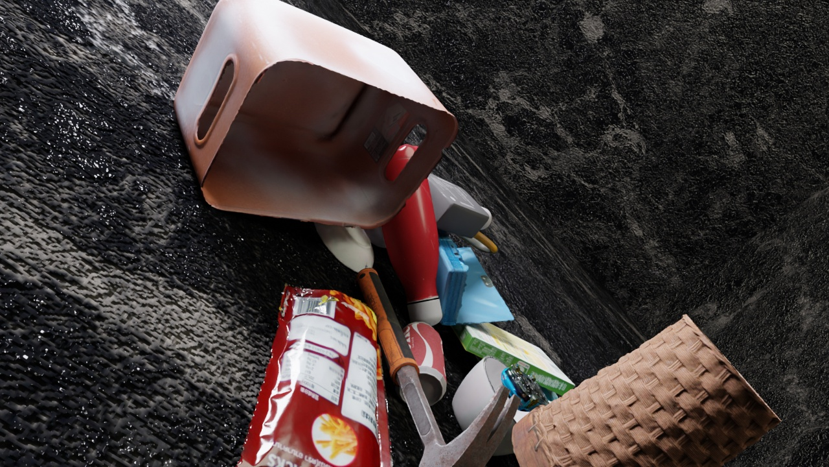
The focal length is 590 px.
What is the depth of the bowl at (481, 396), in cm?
71.2
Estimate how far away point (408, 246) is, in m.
0.75
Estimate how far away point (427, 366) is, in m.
0.63
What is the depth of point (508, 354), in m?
0.84
